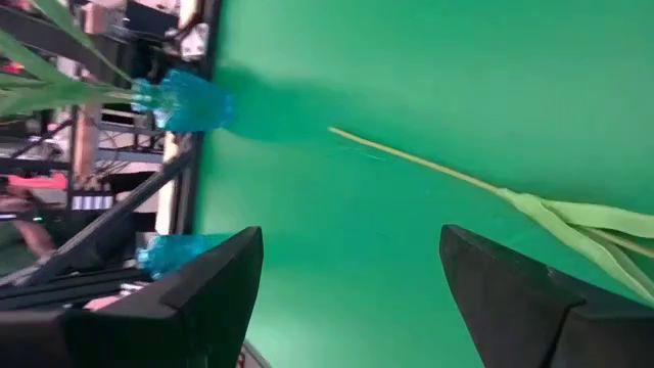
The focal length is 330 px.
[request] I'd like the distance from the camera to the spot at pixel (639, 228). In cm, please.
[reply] About 17.7 cm
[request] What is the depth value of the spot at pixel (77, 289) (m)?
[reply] About 0.495 m
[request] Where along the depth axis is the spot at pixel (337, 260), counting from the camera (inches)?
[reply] About 14.1 in
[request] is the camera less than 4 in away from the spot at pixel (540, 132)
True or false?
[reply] False
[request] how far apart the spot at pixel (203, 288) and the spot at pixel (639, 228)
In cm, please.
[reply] About 22.3 cm
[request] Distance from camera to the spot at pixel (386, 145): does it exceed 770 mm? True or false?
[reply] False
